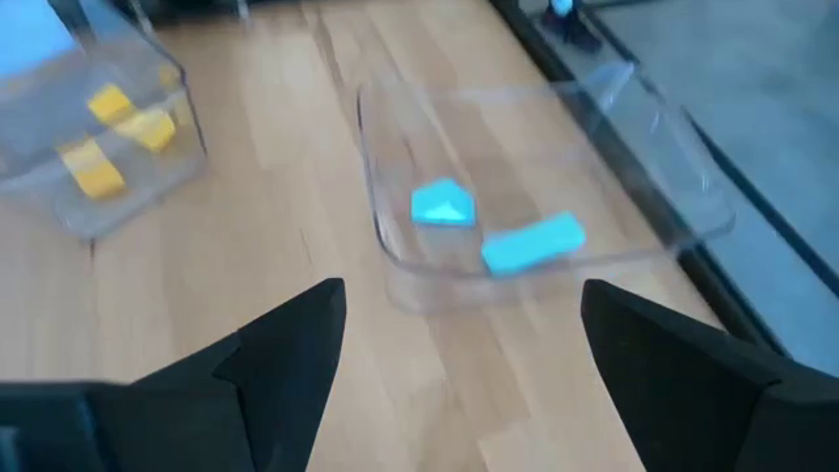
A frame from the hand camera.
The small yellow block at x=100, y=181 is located 31.9 centimeters from the end effector's fingertips.
